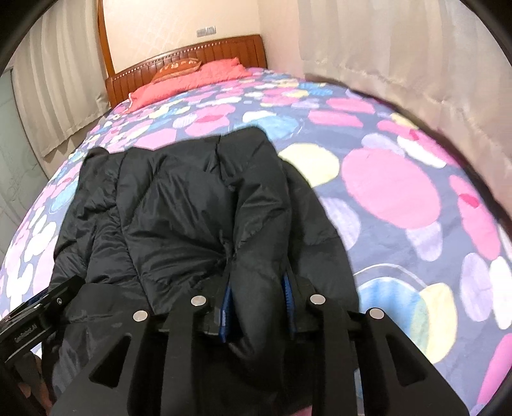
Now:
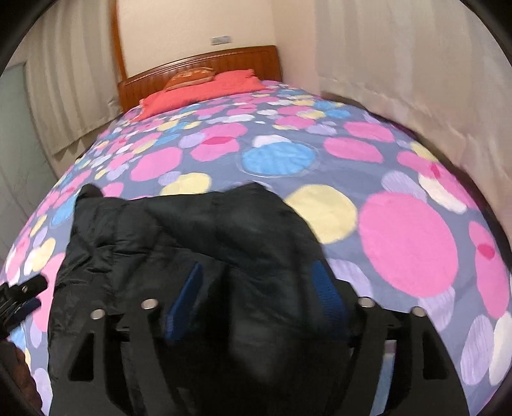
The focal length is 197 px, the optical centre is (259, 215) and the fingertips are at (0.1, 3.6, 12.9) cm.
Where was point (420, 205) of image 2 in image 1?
[398, 159]
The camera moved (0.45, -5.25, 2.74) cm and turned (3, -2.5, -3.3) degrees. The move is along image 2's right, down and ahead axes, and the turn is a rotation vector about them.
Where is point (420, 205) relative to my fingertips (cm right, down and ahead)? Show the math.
In image 1: (398, 159)
Lens distortion: too large to triangulate
Estimated depth ~ 22.7 cm
Right of the camera ~ 24.7 cm
Down from the camera ~ -1.4 cm
Offset = (right, down, depth) - fingertips = (24.7, -1.4, 22.7) - (0.1, 3.6, 12.9) = (24.6, -5.0, 9.8) cm
Between the fingers? no
